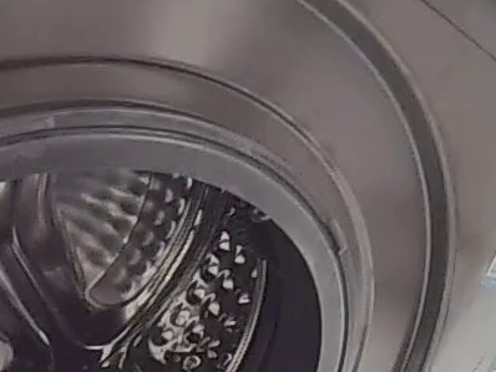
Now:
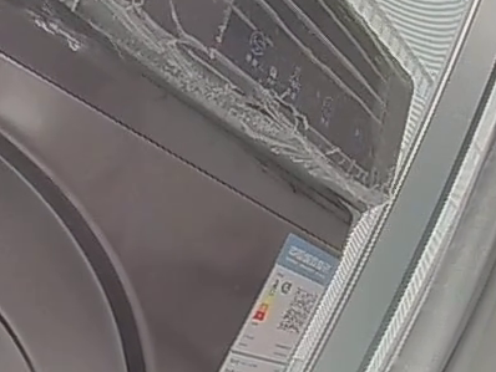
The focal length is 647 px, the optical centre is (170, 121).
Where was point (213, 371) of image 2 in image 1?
[494, 250]
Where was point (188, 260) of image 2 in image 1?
[489, 149]
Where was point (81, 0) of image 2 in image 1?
out of view
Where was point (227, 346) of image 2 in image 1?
out of view
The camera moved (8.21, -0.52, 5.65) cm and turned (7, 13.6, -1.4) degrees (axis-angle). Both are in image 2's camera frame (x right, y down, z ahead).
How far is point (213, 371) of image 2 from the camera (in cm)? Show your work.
Match in image 1: (494, 250)
Lens distortion: too large to triangulate
Depth by eye ≈ 33.7 cm
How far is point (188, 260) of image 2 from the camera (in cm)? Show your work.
Match in image 1: (489, 149)
Lens distortion: too large to triangulate
Depth by eye ≈ 30.2 cm
